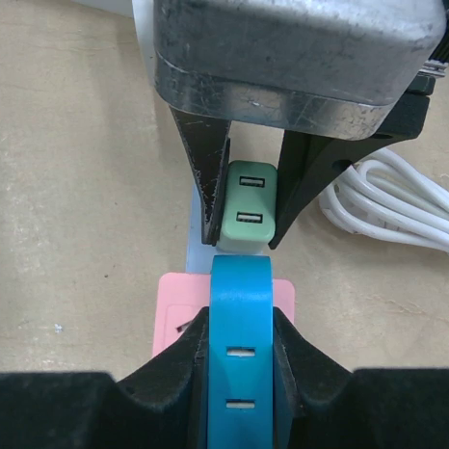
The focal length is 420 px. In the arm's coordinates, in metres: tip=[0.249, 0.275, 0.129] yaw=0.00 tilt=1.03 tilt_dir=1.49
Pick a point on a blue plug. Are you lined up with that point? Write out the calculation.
Blue plug: pixel (240, 371)
Going straight down, the gripper lands at: (242, 311)
Gap right in the image ≈ -0.005 m
Gap up in the image ≈ -0.017 m
Image right, in the arm's axes = (cos(yaw), sin(yaw)) = (cos(0.00), sin(0.00)) = (1.000, 0.000)
Image up, in the arm's axes = (-sin(yaw), cos(yaw)) = (0.000, 1.000)
Move = gap right × image right + gap up × image up = -0.005 × (1.000, 0.000) + (-0.017) × (0.000, 1.000) = (-0.005, -0.017) m
Goal = tip + move = (0.249, 0.275) + (-0.005, -0.017) = (0.244, 0.258) m
Length of the move = √((-0.005)² + (-0.017)²) = 0.018 m
Lined up (within 0.02 m)? 0.018 < 0.02, so yes
